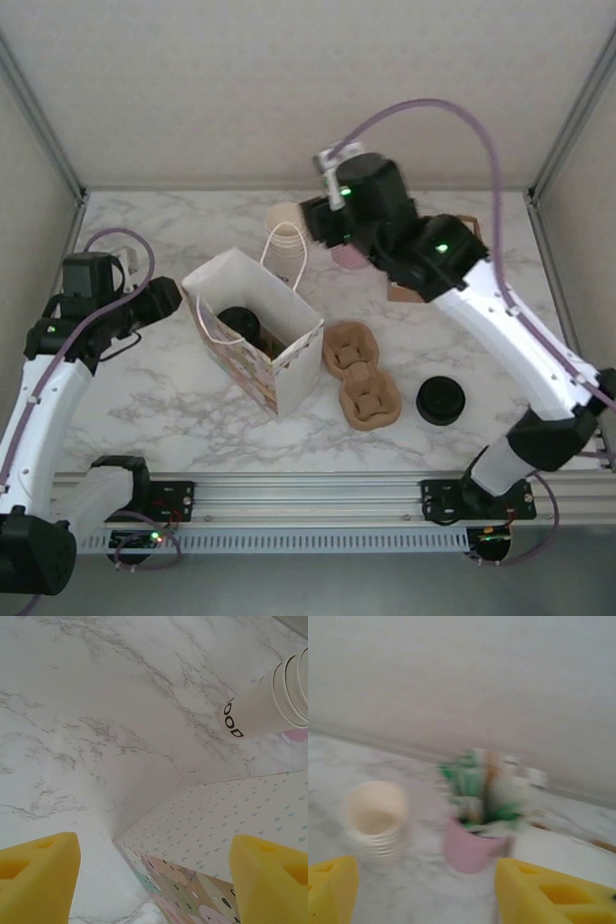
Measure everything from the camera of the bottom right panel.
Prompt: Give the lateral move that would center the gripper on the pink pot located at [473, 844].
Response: right by 0.071 m

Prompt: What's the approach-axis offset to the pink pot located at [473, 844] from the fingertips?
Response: 0.228 m

